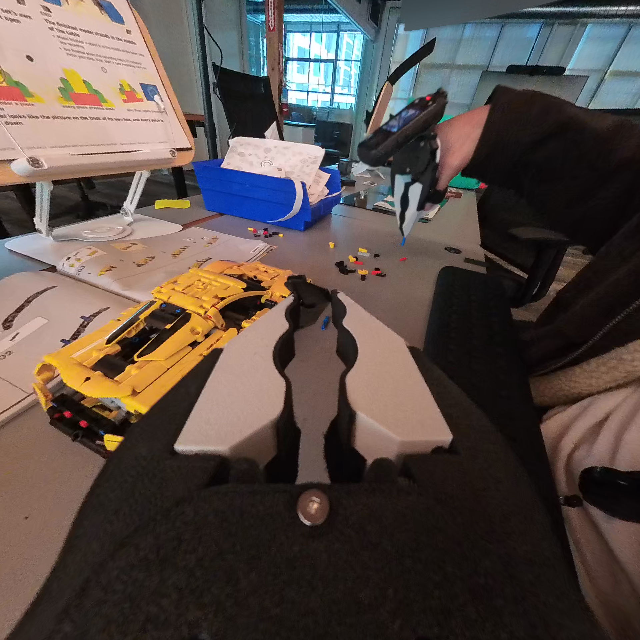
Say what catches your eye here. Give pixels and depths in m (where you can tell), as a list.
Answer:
- stand (100, 165): 0.365 m
- open instruction booklet (145, 263): 0.392 m
- yellow model car (152, 346): 0.201 m
- grey table (381, 311)

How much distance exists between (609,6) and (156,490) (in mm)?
7302

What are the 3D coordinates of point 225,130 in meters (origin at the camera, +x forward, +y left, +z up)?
(4.434, 1.566, 3.129)

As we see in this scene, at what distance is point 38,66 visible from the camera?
32.3cm

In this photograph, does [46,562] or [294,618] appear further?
[46,562]

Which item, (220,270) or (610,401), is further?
(220,270)

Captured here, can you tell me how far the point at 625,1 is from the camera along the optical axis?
3.766 metres

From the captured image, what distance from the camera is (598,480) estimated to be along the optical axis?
16.3 cm

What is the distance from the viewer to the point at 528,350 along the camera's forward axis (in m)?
0.290

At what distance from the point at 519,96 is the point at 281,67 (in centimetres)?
463.2

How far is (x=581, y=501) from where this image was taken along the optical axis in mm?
177

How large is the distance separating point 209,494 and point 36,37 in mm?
561

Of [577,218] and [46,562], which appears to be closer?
[46,562]

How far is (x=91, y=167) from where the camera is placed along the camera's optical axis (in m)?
0.360

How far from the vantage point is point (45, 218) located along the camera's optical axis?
402 mm

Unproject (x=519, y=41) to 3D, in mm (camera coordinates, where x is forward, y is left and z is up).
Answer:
(4854, -3607, 5029)

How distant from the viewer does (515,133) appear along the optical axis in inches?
13.93

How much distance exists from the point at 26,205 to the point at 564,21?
7804 millimetres
